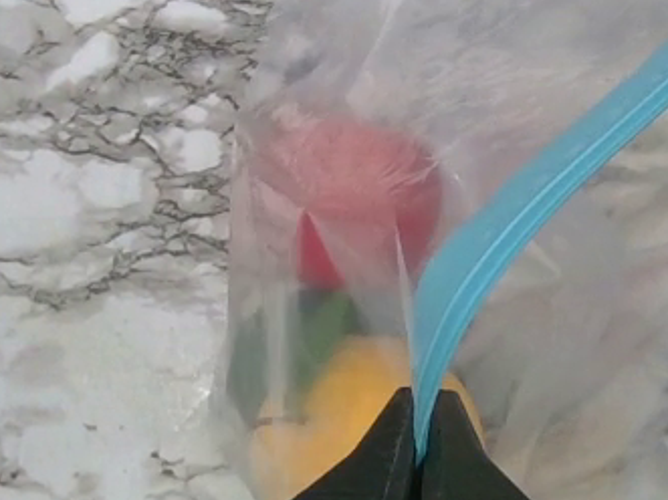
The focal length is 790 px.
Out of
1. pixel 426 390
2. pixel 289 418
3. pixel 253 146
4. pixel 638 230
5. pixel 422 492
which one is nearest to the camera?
pixel 422 492

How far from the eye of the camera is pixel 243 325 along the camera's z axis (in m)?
0.374

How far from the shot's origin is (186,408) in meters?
0.380

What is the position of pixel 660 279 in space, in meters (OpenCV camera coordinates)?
(0.153, 0.013, 0.354)

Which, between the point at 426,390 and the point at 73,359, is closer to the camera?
the point at 426,390

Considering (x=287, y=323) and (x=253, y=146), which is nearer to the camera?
(x=287, y=323)

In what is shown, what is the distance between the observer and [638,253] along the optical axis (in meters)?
0.357

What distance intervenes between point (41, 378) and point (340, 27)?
220 mm

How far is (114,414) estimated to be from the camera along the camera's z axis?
1.263 feet

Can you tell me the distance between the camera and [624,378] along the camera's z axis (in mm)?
349

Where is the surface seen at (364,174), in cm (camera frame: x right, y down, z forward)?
(1.4, -3.2, 34.1)

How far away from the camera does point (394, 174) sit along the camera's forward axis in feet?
1.111

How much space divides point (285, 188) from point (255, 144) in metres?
0.039

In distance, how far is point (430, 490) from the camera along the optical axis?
3.60 inches

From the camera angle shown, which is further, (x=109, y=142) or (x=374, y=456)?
(x=109, y=142)

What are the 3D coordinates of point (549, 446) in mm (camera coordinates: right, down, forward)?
(99, 91, 349)

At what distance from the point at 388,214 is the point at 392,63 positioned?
10.2 cm

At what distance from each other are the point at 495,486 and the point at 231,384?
294 mm

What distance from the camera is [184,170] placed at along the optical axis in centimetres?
40.0

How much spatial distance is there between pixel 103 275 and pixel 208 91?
0.102 meters

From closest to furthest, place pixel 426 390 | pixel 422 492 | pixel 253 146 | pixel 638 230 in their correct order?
pixel 422 492 → pixel 426 390 → pixel 638 230 → pixel 253 146

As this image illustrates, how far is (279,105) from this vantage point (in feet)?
1.290
